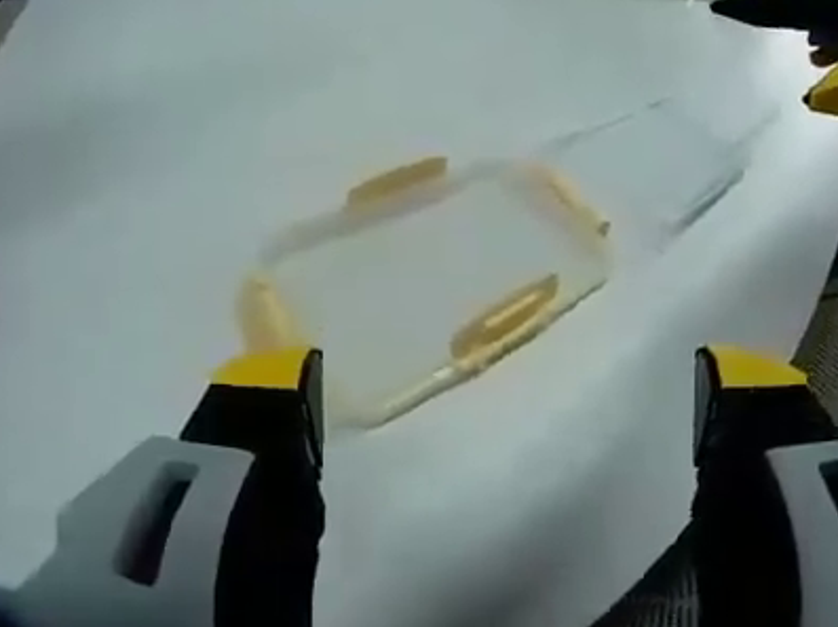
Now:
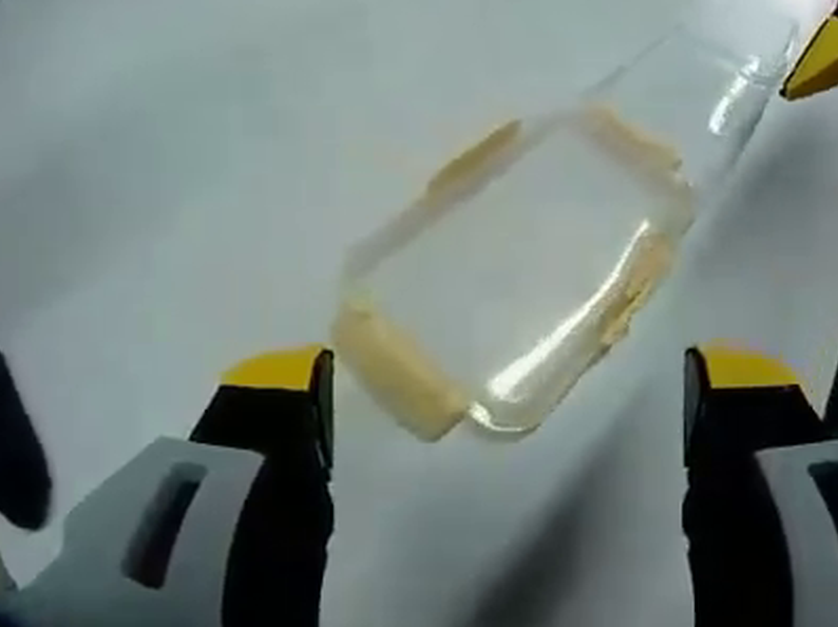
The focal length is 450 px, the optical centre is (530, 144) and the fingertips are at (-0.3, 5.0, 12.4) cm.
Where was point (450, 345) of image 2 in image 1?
[329, 331]
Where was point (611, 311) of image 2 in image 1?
[476, 341]
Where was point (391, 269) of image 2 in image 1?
[301, 261]
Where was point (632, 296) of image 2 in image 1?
[501, 334]
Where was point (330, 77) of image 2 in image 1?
[318, 96]
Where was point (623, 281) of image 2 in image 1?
[506, 321]
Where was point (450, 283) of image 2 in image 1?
[344, 284]
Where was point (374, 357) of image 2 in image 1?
[261, 324]
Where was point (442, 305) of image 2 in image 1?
[331, 298]
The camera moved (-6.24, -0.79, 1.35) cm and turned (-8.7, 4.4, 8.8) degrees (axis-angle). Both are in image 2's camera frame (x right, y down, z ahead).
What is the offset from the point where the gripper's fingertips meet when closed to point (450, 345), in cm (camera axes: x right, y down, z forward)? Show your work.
Same point in image 1: (329, 331)
Lens distortion: too large to triangulate
Estimated depth ≈ 16.8 cm
Right of the camera ≈ -3.3 cm
Down from the camera ≈ 8.2 cm
Offset = (right, down, depth) - fingertips = (-3.3, 8.2, 16.8) - (-0.3, 5.0, 12.4) = (-3.0, 3.2, 4.4) cm
Would the fingertips close on that exact spot? no
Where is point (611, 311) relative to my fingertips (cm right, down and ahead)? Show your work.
Same point in image 1: (476, 341)
Lens distortion: small
Without the rotation = (476, 341) rotated by (8.7, -4.4, -8.8) degrees = (469, 274)
Parallax in x = 469 - 611 = -142 px
Pixels from centre = 469 - 530 = -61 px
Depth = (focal length * move right - pixels from centre * move ahead) / parallax = (450 * (-6.24) - (-61) * 1.35) / (-142) = (-2808 - (-82.35)) / (-142) = -2725.65 / (-142) = 19.2 cm
Right of the camera ≈ 3.7 cm
Down from the camera ≈ 7.6 cm
Offset = (right, down, depth) - fingertips = (3.7, 7.6, 19.2) - (-0.3, 5.0, 12.4) = (4.0, 2.6, 6.8) cm
Would the fingertips close on that exact spot? no
